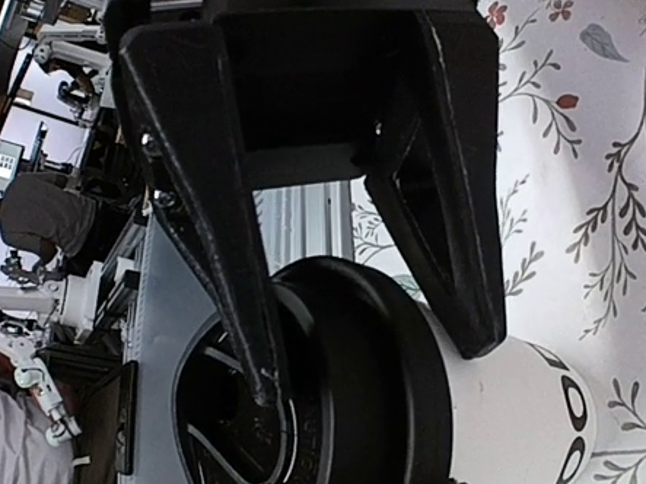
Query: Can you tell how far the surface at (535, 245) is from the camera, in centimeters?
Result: approximately 19.6 centimeters
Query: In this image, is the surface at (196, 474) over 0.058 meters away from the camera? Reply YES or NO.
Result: YES
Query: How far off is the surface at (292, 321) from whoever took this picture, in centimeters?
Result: approximately 9.8 centimeters
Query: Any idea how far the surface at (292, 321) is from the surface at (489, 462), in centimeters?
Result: approximately 5.7 centimeters
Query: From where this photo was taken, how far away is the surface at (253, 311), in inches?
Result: approximately 3.5 inches
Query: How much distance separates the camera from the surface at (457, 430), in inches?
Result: approximately 3.8 inches
